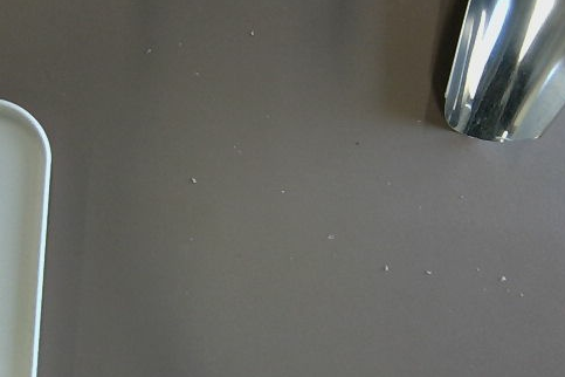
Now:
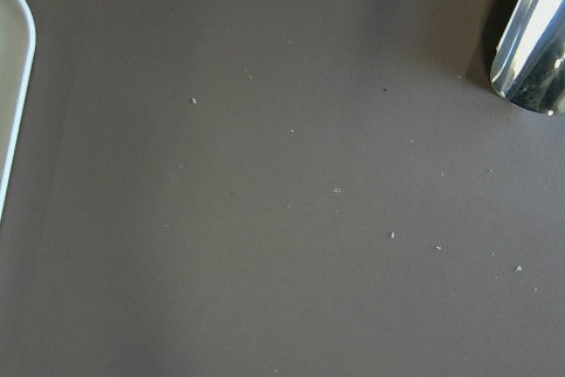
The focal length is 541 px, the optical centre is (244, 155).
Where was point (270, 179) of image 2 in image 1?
[271, 237]
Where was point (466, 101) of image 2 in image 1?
[429, 141]
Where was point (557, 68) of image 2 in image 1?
[501, 100]
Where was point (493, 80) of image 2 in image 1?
[448, 120]
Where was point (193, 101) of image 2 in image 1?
[193, 181]
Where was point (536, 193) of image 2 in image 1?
[505, 210]
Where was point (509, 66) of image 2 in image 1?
[460, 105]
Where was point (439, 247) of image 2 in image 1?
[429, 272]
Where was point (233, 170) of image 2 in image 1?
[237, 234]
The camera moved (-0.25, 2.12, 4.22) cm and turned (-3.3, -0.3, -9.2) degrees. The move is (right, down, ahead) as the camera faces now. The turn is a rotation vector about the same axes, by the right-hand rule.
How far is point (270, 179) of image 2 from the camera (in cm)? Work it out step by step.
Same point in image 1: (271, 237)
Lens distortion: small
Corrected for the turn = (271, 237) rotated by (3.3, 0.3, 9.2) degrees = (263, 209)
Parallax in y = 209 − 179 = 30 px
Pixels from centre = 209 − 155 = 54 px
Depth = (focal length × move down − pixels from centre × move ahead) / parallax = (541 × 2.12 − 54 × 4.22) / 30 = (1146.92 − 227.88) / 30 = 919.04 / 30 = 30.6 cm
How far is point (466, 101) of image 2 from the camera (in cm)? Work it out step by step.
Same point in image 1: (429, 141)
Lens distortion: small
Corrected for the turn = (429, 141) rotated by (3.3, 0.3, 9.2) degrees = (435, 140)
Parallax in y = 140 − 101 = 39 px
Pixels from centre = 140 − 155 = -15 px
Depth = (focal length × move down − pixels from centre × move ahead) / parallax = (541 × 2.12 − (-15) × 4.22) / 39 = (1146.92 − (-63.3)) / 39 = 1210.22 / 39 = 31.0 cm
